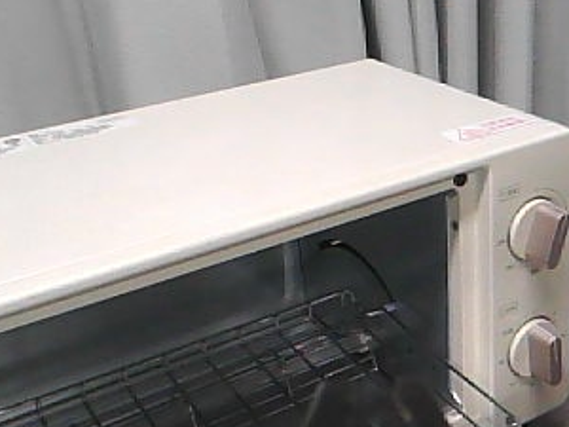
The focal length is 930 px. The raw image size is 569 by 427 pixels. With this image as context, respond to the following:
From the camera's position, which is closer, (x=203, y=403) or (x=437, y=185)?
(x=437, y=185)

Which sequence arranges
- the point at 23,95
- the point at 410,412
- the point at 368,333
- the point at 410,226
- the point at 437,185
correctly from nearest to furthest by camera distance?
the point at 410,412
the point at 437,185
the point at 410,226
the point at 368,333
the point at 23,95

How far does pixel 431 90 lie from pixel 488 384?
0.176 metres

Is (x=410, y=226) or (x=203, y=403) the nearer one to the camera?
(x=410, y=226)

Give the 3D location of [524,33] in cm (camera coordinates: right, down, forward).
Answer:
(21.9, -16.5, 83.5)

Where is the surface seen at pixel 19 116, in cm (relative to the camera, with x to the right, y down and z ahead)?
(-18.0, -6.7, 66.3)

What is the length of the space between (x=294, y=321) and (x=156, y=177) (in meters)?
0.179

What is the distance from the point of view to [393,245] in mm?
546

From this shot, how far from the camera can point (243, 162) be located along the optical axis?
1.564 feet

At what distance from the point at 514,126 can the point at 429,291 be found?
0.364ft

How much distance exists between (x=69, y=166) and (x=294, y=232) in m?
0.141

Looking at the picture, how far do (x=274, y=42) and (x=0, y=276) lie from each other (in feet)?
1.351

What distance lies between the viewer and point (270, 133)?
51.2 cm

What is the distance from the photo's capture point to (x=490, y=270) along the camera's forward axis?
0.476m

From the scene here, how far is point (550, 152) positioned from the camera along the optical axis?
0.470 metres

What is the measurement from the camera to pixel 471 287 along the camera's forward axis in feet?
1.588

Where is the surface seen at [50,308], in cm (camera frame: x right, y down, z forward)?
(-9.1, 3.7, 38.1)

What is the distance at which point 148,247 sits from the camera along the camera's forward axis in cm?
39.6

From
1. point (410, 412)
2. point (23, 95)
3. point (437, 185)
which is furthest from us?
point (23, 95)

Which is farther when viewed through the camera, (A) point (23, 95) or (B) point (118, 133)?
(A) point (23, 95)

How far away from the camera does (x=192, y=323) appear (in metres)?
0.572

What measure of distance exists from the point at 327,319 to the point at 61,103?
0.253m

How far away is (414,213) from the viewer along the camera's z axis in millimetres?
516
